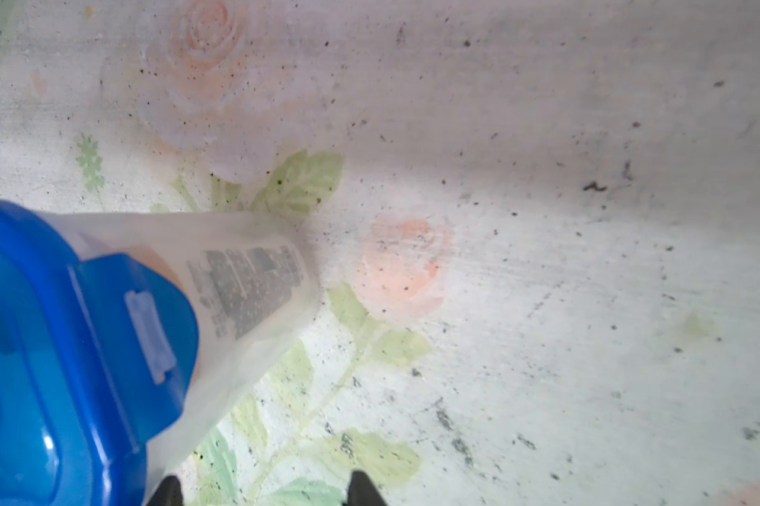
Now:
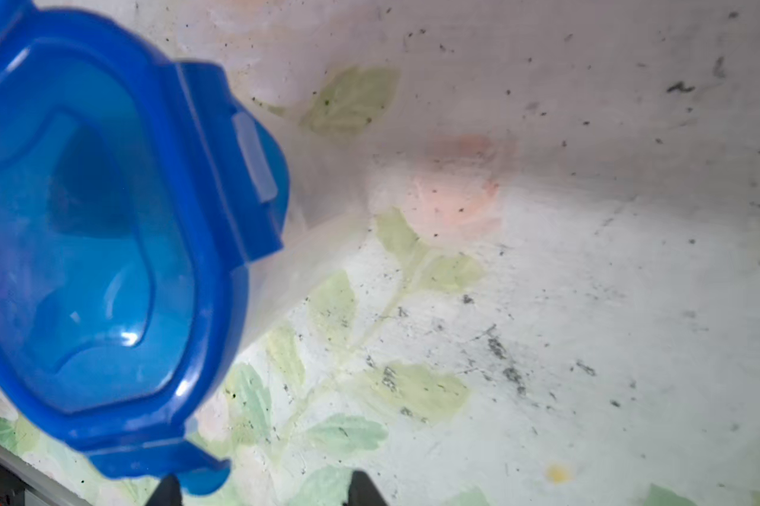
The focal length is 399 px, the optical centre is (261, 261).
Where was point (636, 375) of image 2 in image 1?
[572, 450]
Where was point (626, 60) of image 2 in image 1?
[546, 159]
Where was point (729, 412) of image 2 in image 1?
[657, 488]
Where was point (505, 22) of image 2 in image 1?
[438, 118]
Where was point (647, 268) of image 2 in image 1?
[576, 350]
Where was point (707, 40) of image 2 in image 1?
[615, 146]
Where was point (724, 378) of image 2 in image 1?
[650, 455]
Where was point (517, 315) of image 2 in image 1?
[462, 389]
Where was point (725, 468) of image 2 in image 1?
out of view
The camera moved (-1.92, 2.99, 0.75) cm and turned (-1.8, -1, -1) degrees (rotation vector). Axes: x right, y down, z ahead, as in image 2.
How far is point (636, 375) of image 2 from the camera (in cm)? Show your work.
In image 1: (572, 450)
Lens distortion: small, but non-square pixels can throw off triangulation
Depth ≈ 16.8 cm
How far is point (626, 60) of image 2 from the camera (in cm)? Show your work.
In image 1: (546, 159)
Lens distortion: small, but non-square pixels can throw off triangulation
Depth ≈ 15.3 cm
